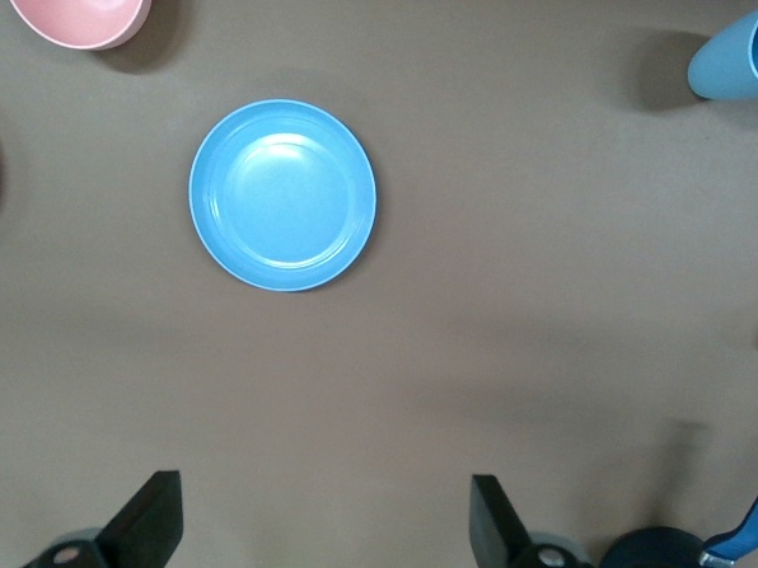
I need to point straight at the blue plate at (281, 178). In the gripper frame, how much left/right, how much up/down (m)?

left 0.073 m; up 0.154 m

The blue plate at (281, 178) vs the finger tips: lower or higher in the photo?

higher

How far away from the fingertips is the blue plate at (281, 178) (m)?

0.422 m

